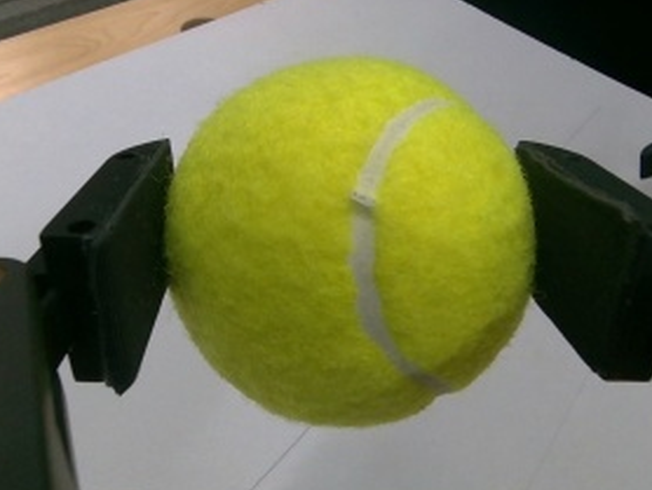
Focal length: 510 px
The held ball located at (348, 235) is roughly 7 centimeters across.
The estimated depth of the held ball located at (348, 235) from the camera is 8 centimeters.
